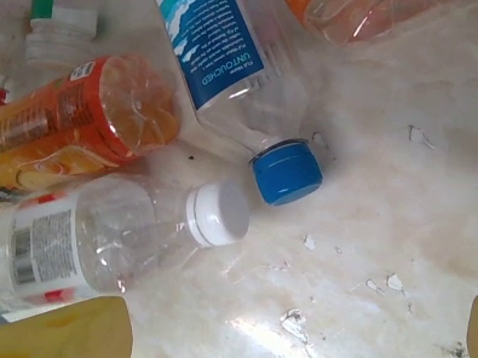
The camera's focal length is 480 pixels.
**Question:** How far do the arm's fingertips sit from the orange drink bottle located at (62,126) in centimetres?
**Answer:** 20.3

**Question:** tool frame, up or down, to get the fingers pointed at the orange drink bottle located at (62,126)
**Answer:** down

